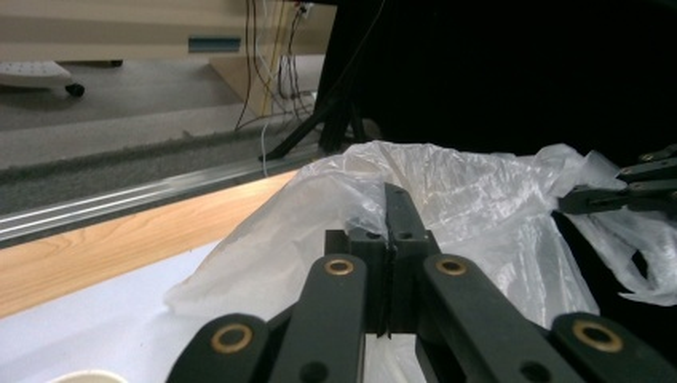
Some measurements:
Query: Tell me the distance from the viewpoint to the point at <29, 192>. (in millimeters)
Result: around 1052 mm
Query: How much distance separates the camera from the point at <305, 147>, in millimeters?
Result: around 1627 mm
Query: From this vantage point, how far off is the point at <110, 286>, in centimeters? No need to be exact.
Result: around 35 cm
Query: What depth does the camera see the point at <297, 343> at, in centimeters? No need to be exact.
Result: around 5 cm
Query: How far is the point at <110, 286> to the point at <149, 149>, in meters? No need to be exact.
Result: around 1.12 m
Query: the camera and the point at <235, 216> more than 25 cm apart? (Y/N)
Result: Y
